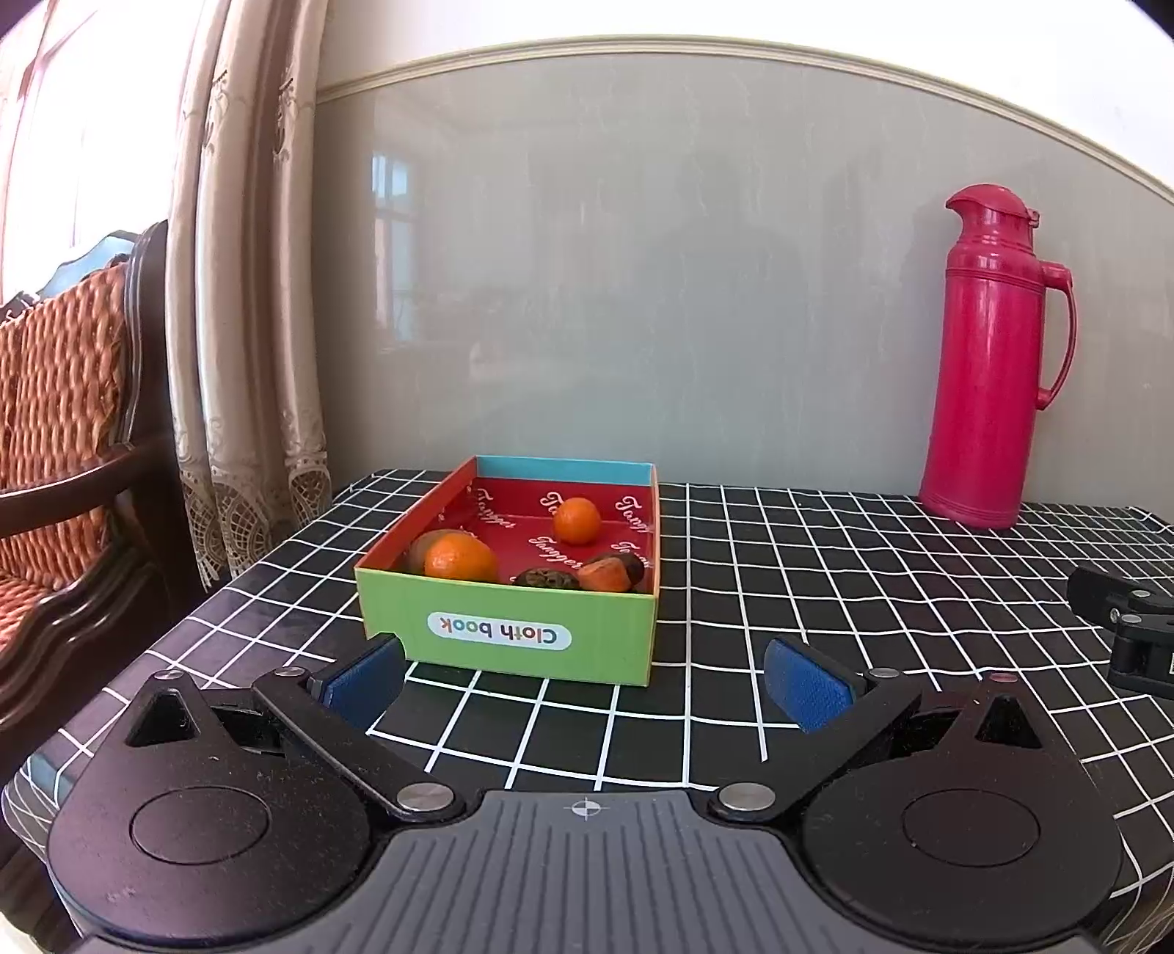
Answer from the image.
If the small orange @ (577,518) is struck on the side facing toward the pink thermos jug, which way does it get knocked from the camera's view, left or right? left
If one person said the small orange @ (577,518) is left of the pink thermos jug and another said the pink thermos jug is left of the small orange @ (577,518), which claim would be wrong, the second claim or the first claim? the second claim
